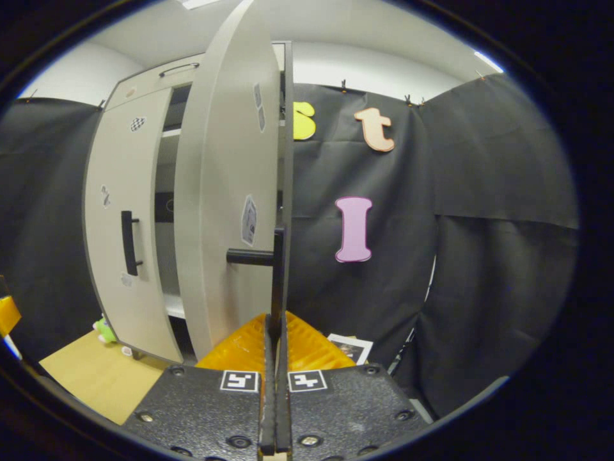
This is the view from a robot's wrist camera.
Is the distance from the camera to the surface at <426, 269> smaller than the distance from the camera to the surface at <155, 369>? no
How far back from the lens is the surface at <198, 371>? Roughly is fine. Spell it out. fifty-six millimetres
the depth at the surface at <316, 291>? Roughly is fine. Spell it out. nine hundred ten millimetres
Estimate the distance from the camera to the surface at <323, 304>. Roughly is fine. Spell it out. nine hundred twenty-three millimetres
